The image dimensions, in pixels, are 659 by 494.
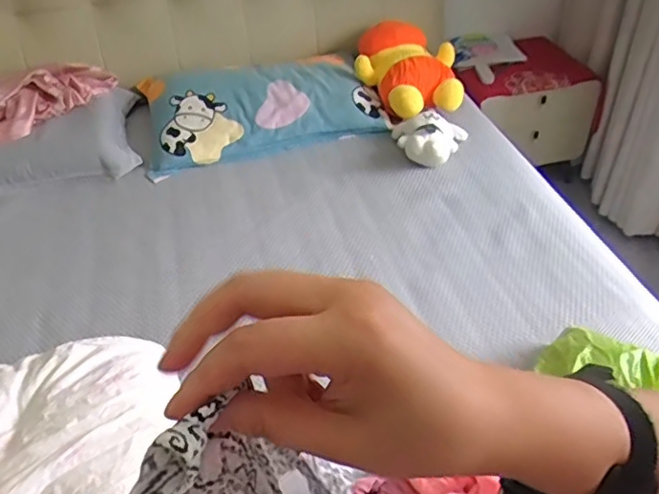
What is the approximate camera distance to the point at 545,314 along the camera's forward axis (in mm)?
1254

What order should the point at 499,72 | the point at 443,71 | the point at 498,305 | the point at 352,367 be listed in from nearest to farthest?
the point at 352,367 → the point at 498,305 → the point at 443,71 → the point at 499,72

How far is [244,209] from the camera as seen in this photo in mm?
1627

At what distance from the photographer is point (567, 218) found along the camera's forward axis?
148.7 cm

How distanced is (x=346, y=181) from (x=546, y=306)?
0.62m

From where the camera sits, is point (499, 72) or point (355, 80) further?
point (499, 72)

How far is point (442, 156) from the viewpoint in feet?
5.30

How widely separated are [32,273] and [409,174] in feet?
3.21

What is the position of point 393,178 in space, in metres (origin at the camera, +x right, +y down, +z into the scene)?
(0.176, -0.187, 1.634)

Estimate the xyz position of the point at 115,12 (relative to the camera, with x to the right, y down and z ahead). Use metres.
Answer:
(-0.647, -0.708, 1.805)

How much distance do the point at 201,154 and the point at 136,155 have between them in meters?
0.18

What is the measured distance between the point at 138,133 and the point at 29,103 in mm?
299

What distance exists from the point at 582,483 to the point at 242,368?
17.2cm

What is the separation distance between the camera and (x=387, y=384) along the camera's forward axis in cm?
21.5

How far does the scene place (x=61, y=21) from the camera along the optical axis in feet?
5.81

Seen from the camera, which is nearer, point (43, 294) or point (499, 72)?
point (43, 294)

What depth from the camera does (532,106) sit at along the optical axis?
228.2cm

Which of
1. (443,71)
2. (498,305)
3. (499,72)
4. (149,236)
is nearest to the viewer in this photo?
(498,305)

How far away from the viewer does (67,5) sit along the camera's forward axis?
5.759 feet

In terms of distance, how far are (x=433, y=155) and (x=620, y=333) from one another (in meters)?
0.64

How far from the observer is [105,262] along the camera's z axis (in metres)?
1.36

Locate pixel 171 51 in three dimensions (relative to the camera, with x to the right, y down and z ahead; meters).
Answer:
(-0.504, -0.626, 1.909)

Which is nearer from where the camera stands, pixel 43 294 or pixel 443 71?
pixel 43 294
